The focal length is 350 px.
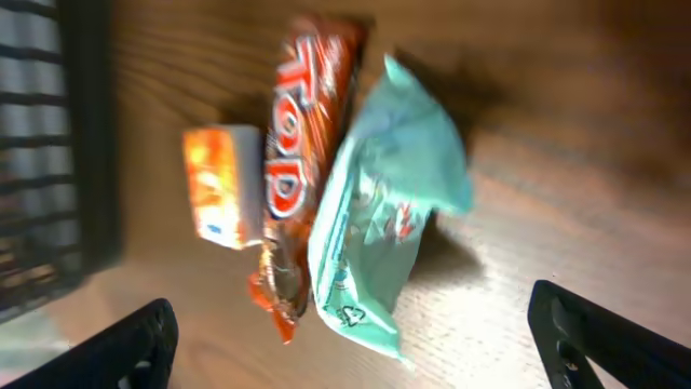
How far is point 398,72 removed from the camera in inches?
6.02

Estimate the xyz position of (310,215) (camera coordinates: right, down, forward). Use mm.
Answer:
(-17, 12, 189)

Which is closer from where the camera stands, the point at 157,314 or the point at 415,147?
the point at 157,314

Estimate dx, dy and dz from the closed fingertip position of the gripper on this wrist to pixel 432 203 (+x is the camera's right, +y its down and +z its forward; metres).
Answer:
(0.030, -0.031, 0.021)

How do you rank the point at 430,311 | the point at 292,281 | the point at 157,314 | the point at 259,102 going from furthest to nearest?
1. the point at 259,102
2. the point at 292,281
3. the point at 430,311
4. the point at 157,314

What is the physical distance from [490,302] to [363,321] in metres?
0.06

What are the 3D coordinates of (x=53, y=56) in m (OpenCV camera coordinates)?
(-0.249, -0.118, 0.299)

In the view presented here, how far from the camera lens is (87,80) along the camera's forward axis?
32.6 cm

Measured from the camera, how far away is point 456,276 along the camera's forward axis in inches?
6.35

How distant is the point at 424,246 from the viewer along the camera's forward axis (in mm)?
169

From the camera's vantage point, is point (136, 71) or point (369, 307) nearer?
point (369, 307)

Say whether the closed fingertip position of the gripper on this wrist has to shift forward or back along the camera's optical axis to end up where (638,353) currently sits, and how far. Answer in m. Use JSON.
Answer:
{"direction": "back", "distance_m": 0.035}

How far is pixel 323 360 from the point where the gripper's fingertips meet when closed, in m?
0.15

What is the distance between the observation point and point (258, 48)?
216 mm

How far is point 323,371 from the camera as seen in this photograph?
0.739 ft

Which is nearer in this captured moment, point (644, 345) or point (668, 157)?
point (644, 345)

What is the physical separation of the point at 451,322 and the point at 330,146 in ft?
0.34

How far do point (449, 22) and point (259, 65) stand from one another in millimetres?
120

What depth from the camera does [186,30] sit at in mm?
258

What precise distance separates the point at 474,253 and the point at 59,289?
0.41 metres

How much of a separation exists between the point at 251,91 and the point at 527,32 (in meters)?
0.16

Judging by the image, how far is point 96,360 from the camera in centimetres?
6.6

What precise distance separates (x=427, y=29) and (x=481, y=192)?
0.245 feet

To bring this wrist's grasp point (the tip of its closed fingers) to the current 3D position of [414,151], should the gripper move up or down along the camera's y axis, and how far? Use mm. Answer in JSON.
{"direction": "up", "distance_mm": 49}

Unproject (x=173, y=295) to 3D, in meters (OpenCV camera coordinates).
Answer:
(-0.163, 0.099, 0.335)

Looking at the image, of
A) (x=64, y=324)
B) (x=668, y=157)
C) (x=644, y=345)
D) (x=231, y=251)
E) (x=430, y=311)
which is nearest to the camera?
(x=644, y=345)

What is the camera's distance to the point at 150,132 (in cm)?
31.1
